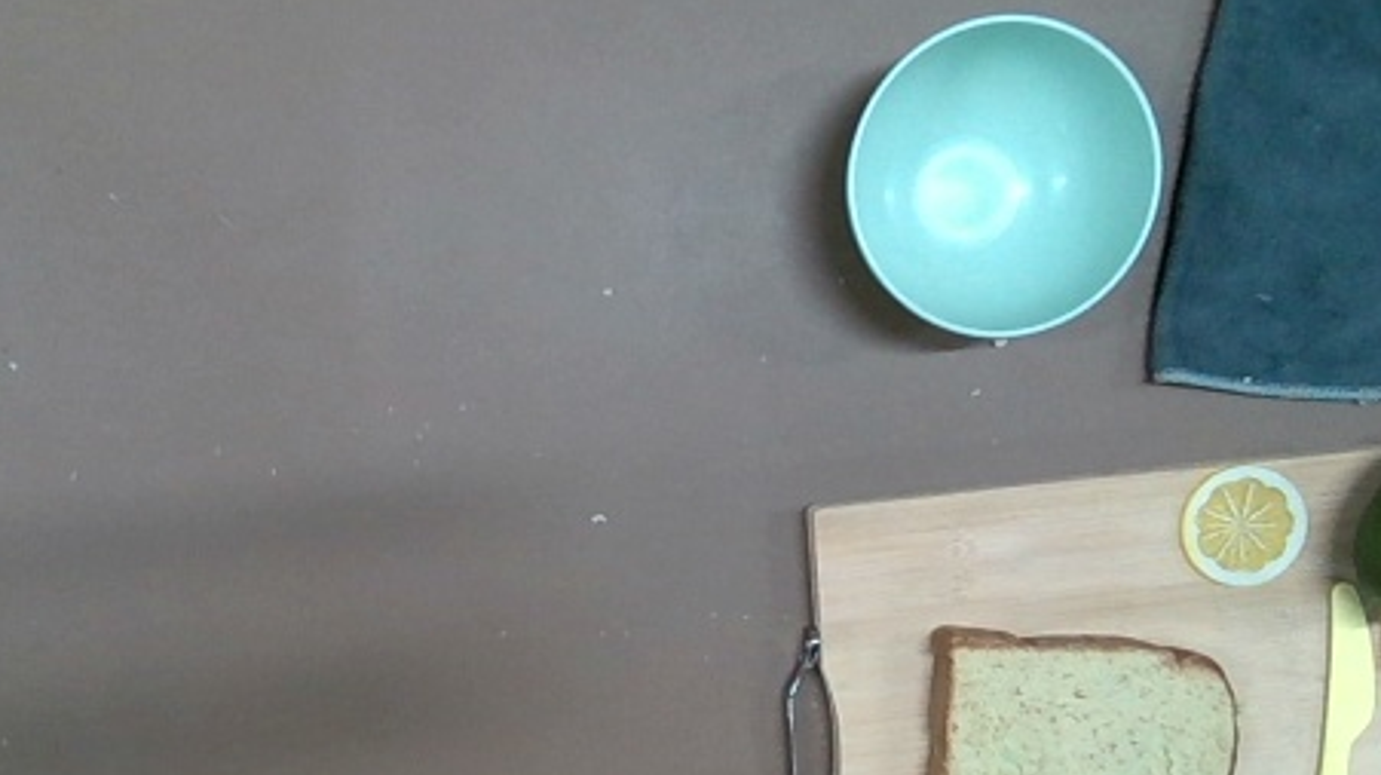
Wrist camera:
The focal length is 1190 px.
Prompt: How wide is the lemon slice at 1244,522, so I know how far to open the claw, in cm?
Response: 5.9

